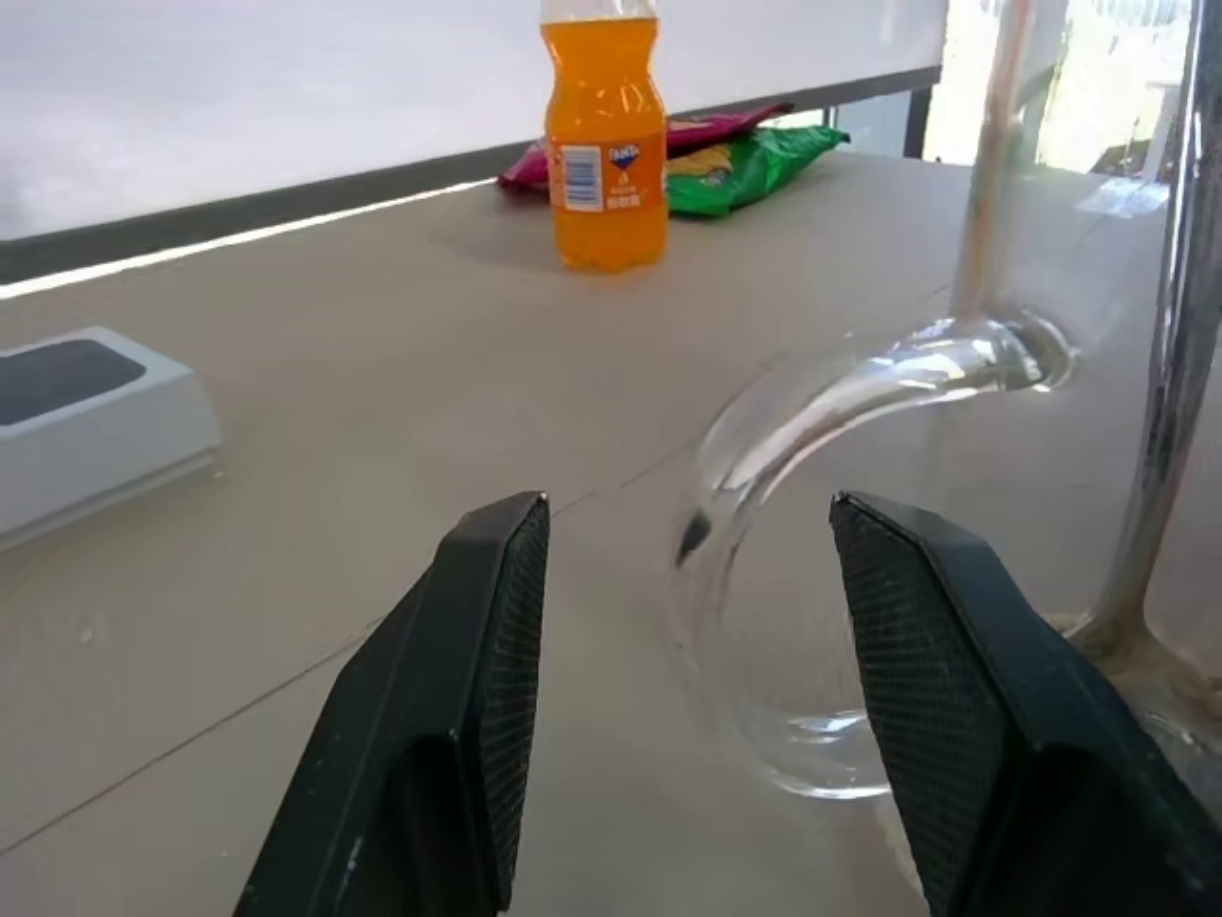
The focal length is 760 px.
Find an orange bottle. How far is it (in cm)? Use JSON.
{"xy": [604, 113], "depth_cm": 37.7}
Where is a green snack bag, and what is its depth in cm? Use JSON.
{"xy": [715, 180], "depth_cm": 51.0}
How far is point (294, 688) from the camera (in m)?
0.168
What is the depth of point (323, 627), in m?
0.185
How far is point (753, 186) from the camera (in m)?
0.526
